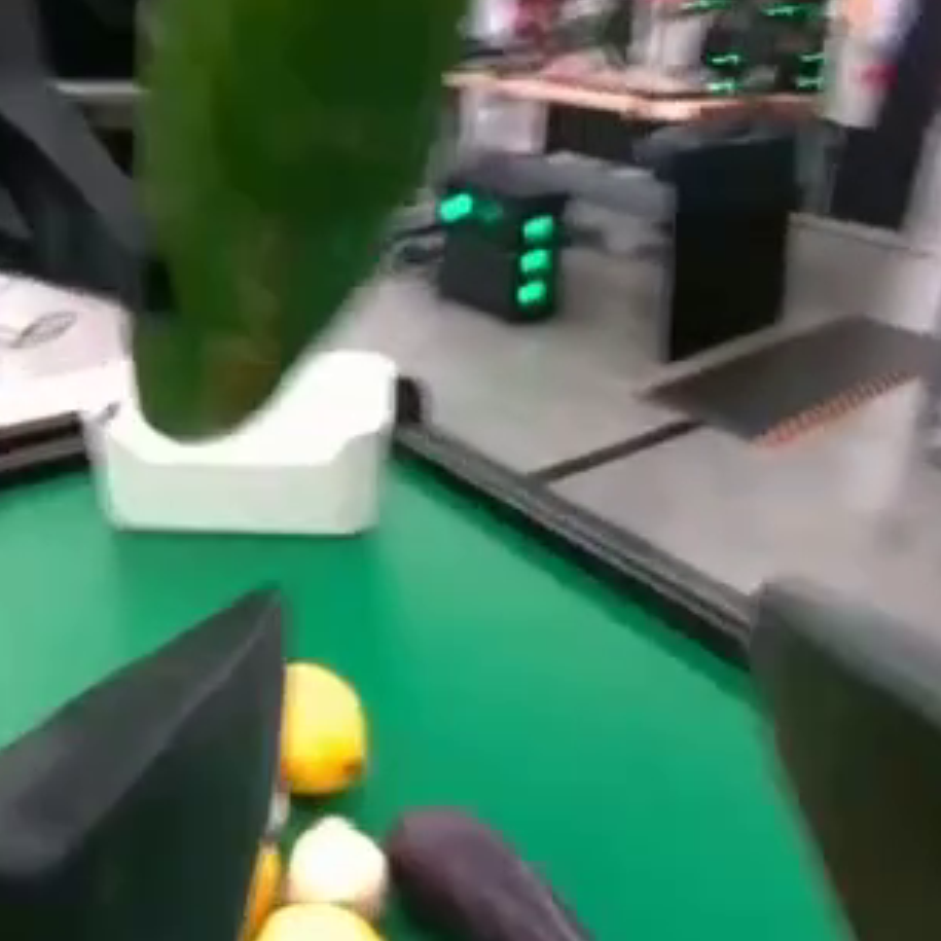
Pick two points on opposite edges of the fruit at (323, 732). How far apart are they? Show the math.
Physical span ≈ 5.9 cm
Edge pixels: (323, 671), (323, 794)
Span in pixels = 794 - 671 = 123 px
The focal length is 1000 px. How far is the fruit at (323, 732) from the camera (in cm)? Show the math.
Distance = focal length * physical span / span in pixels = 1000 * 5.9 / 123 = 48.0 cm
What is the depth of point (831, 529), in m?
2.372
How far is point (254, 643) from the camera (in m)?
0.090
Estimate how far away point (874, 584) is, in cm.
214.8
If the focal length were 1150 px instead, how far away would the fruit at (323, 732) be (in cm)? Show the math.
Distance = focal length * physical span / span in pixels = 1150 * 5.9 / 123 = 55.2 cm
